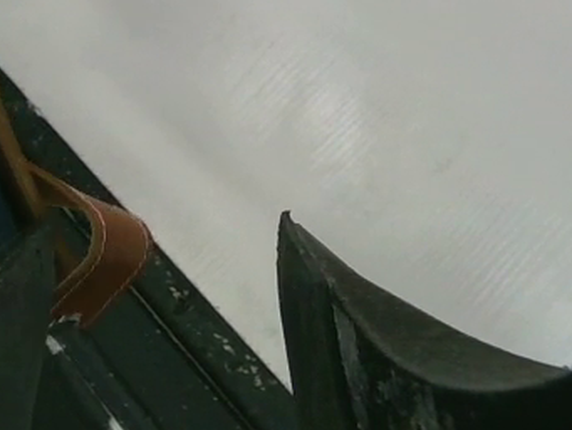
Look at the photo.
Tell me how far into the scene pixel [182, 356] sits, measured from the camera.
about 43.3 cm
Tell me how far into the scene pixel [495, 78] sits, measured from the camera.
about 42.3 cm
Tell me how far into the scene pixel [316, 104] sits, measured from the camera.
about 44.2 cm
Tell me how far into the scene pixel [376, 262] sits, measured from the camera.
about 41.8 cm
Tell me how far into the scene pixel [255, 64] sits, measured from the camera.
about 45.5 cm
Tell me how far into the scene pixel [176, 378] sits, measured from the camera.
about 43.1 cm
